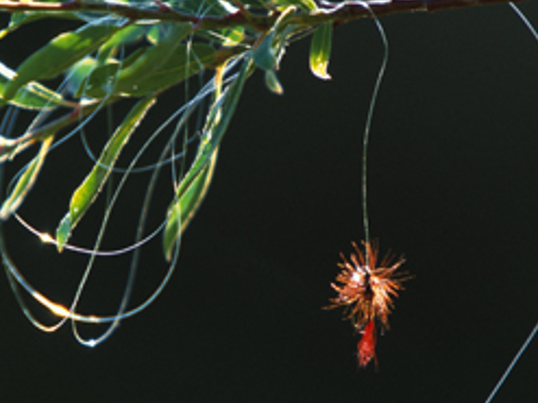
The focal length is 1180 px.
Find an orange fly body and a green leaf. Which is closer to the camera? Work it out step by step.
Orange fly body: pixel (367, 292), depth ≈ 19.6 cm
Green leaf: pixel (201, 162), depth ≈ 15.2 cm
Compare the depths: 15.2 < 19.6
Answer: green leaf
